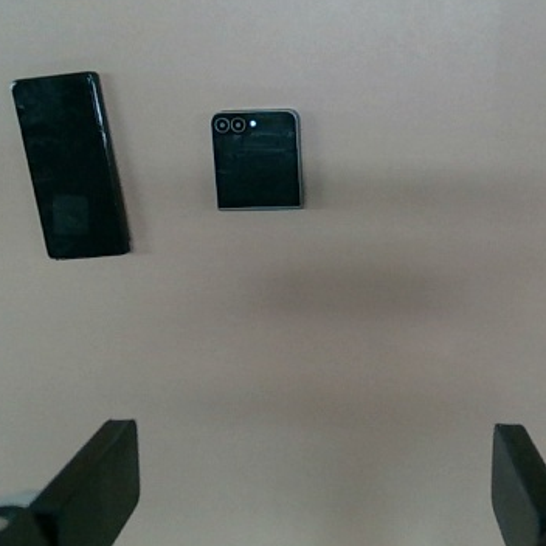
**Question:** How far do the arm's fingertips sit from the black flip phone located at 59,109? Answer in metres. Reply in plain English.
**Answer:** The black flip phone located at 59,109 is located 0.432 meters from the end effector's fingertips.

